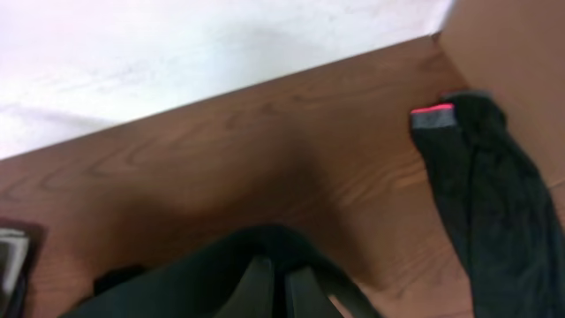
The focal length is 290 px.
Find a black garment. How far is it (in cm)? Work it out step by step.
Pixel: (491, 194)
Endpoints: (446, 228), (548, 192)
Apparent size = √((548 − 446)² + (228 − 192)²) = 108 px
True size ≈ 18.8 cm
Depth = focal length × true size ÷ apparent size = 290 × 18.8 ÷ 108 = 50.5 cm
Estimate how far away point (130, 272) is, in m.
0.538
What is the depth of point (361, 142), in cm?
61.3
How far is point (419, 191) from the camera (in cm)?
55.6
